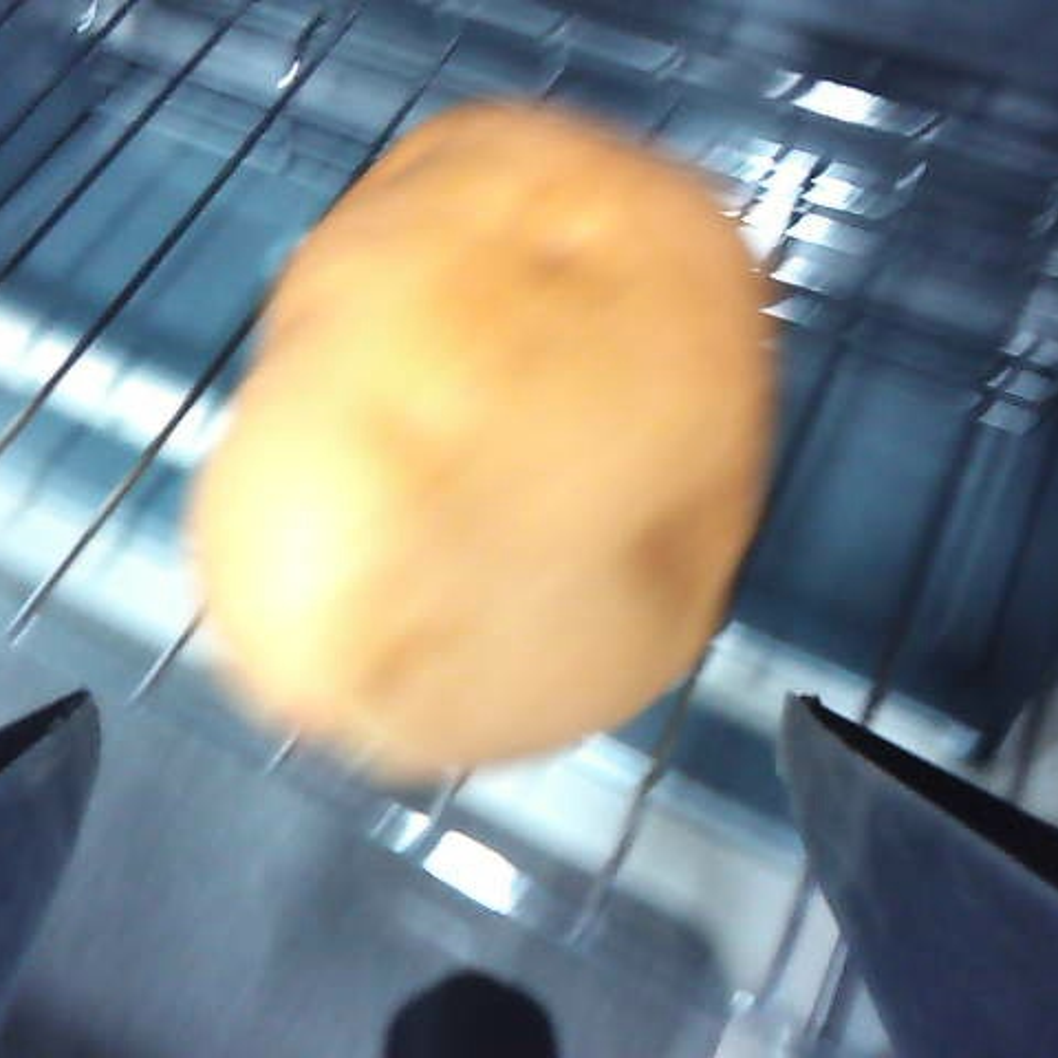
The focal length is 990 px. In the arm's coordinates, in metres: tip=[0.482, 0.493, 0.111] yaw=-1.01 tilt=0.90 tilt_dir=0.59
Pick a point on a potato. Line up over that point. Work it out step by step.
Potato: pixel (481, 486)
Spot straight below the gripper: (458, 717)
Gap right in the picture ≈ 0.004 m
Gap up in the picture ≈ 0.015 m
Picture right, in the arm's axes = (cos(yaw), sin(yaw)) = (cos(-1.01), sin(-1.01)) = (0.532, -0.847)
Picture up, in the arm's axes = (-sin(yaw), cos(yaw)) = (0.847, 0.532)
Move = gap right × picture right + gap up × picture up = 0.004 × (0.532, -0.847) + 0.015 × (0.847, 0.532) = (0.015, 0.005) m
New position = tip + move = (0.482, 0.493) + (0.015, 0.005) = (0.497, 0.498) m
Distance to move = √(0.015² + 0.005²) = 0.016 m
Lined up before the move (within 0.02 m)? 0.016 < 0.02, so yes
